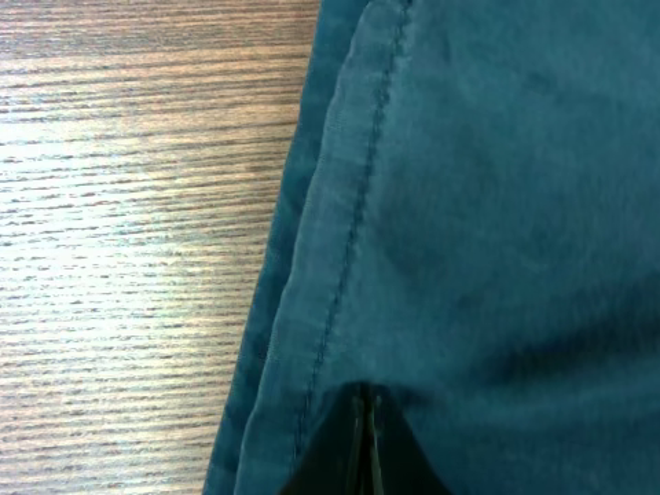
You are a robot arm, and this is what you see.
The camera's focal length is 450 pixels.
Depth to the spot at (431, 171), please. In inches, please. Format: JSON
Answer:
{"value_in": 4.1}
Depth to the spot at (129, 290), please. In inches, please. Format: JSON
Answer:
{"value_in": 4.0}
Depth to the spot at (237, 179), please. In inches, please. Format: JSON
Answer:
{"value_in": 4.0}
